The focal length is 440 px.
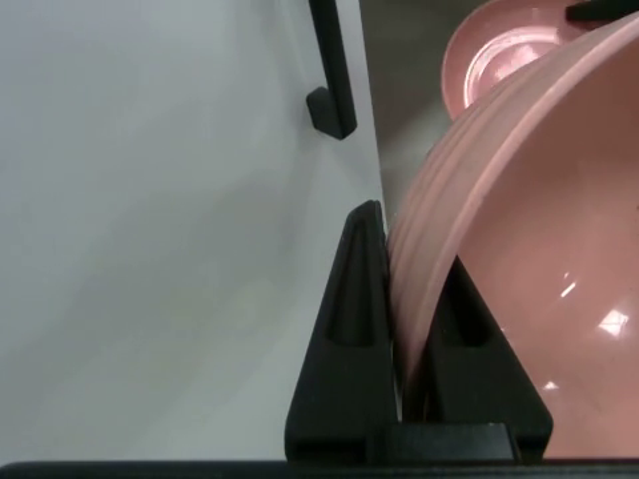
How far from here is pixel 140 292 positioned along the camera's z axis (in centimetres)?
21.1

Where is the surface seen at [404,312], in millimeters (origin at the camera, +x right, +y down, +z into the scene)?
(17, 15, 87)

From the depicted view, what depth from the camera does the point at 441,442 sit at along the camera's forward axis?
6.1cm

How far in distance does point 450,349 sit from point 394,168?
1.342ft

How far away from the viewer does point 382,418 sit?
0.070 m

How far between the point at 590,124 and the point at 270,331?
23.7cm

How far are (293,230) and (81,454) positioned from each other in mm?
161

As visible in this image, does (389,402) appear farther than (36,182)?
No

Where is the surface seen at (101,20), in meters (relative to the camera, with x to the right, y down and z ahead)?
(-0.068, -0.069, 0.147)

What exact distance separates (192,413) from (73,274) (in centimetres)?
14.1

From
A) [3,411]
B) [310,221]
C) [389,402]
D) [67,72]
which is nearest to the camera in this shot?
[389,402]

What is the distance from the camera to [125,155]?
6.89 inches

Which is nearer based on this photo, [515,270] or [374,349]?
[374,349]

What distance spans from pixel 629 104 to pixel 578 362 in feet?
0.291

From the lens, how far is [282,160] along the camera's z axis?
23.5cm

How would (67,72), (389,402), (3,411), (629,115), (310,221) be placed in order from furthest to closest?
(310,221) > (3,411) > (67,72) > (629,115) > (389,402)

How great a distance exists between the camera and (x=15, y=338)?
18.0 cm

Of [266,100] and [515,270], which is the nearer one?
[515,270]

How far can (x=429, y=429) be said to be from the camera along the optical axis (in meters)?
0.062

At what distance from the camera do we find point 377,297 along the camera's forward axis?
0.297 feet

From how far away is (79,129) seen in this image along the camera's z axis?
6.27 inches

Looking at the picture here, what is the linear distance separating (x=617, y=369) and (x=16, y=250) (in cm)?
21.6

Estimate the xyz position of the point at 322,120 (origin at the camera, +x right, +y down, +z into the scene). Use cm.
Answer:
(0.3, -6.1, 23.0)
